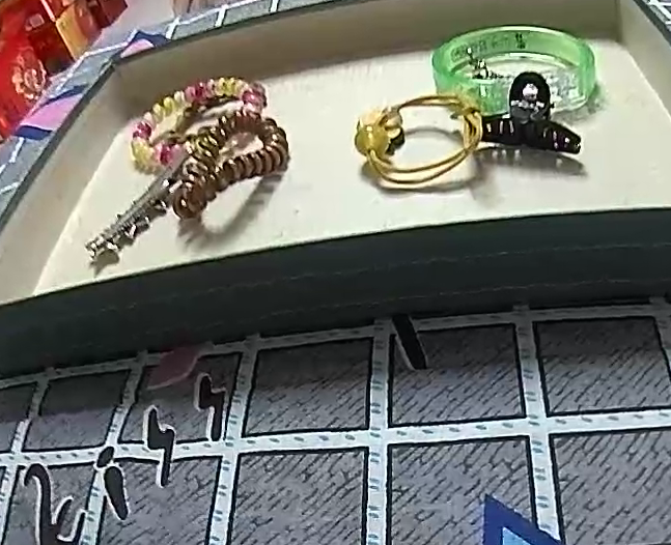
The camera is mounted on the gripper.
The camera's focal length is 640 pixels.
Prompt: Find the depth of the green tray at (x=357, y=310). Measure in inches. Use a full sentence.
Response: From where the picture was taken, the green tray at (x=357, y=310) is about 7.7 in away.

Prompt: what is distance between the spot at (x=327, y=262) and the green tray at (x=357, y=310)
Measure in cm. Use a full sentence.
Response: The real-world distance between the spot at (x=327, y=262) and the green tray at (x=357, y=310) is approximately 2.1 cm.

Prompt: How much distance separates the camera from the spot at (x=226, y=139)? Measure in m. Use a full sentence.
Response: Along the camera's viewing axis, the spot at (x=226, y=139) is 0.277 m out.

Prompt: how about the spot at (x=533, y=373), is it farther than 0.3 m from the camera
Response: No

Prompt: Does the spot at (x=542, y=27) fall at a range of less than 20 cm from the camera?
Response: No

